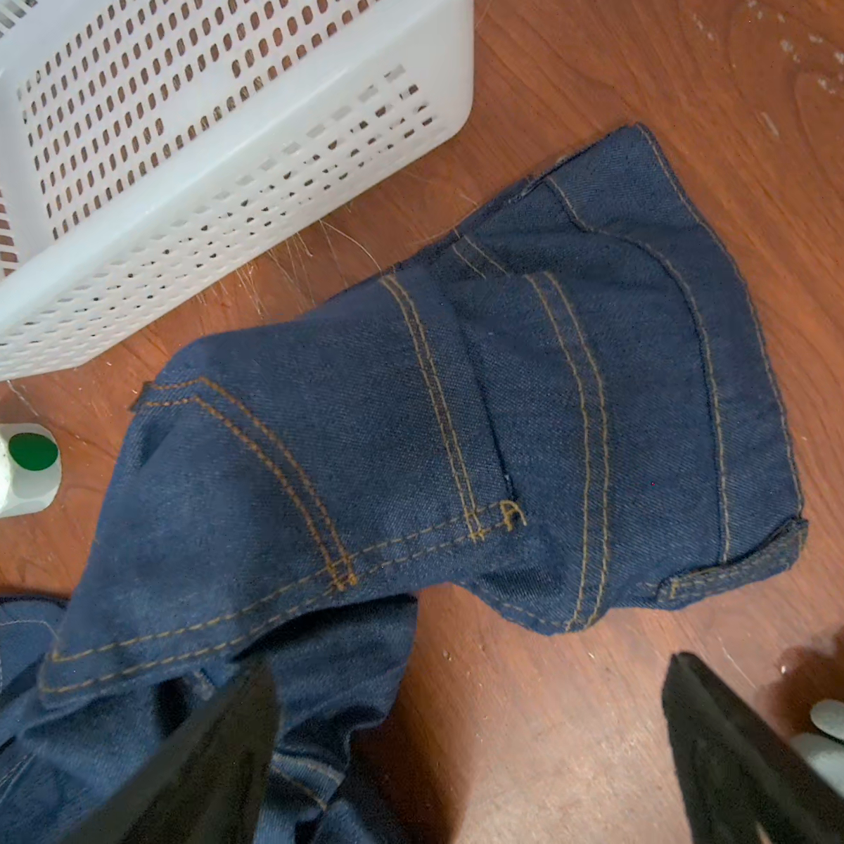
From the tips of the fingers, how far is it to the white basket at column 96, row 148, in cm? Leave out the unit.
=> 36.3
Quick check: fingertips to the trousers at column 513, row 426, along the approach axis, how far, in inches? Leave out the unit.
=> 2.3
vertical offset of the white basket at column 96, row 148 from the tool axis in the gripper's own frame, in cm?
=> up by 9.3
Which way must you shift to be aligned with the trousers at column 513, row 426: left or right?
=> right
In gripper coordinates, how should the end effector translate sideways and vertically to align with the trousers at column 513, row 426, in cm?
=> right by 1.3, up by 2.2
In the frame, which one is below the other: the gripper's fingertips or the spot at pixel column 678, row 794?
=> the spot at pixel column 678, row 794
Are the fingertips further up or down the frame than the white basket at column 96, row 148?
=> down
